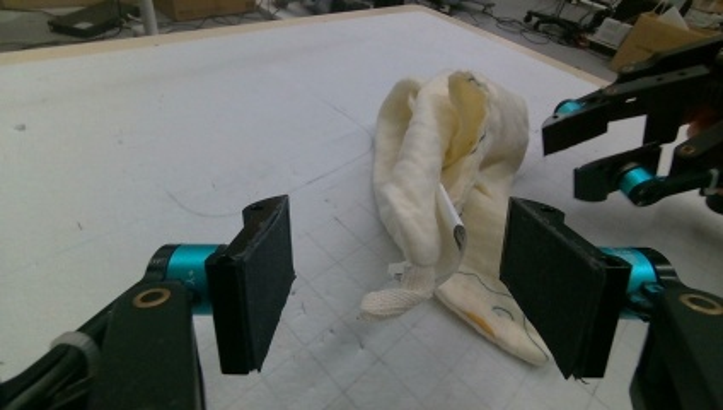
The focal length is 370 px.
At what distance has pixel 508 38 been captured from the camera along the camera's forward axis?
2.86 m

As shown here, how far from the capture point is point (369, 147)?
0.878ft

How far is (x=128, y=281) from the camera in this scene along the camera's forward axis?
6.36 inches

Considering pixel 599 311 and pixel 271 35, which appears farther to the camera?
pixel 271 35

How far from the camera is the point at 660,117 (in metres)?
0.21

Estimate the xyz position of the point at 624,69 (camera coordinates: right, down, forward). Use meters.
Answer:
(0.161, -0.083, 0.225)

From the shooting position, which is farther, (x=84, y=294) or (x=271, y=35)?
(x=271, y=35)

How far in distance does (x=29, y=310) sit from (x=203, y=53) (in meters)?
0.27

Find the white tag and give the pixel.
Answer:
(454, 224)

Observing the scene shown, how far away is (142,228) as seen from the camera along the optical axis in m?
0.18

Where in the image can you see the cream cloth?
[444,146]

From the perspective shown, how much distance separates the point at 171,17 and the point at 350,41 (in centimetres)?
214.6

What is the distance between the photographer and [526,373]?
15.9 centimetres

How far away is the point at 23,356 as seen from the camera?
13.3 centimetres

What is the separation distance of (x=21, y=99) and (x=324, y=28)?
0.991 feet

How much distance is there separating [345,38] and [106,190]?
315mm

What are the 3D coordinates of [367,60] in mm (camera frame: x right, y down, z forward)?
(6, -151, 387)

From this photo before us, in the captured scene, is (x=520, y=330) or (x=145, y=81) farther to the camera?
(x=145, y=81)

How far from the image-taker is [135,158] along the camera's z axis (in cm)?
22.0
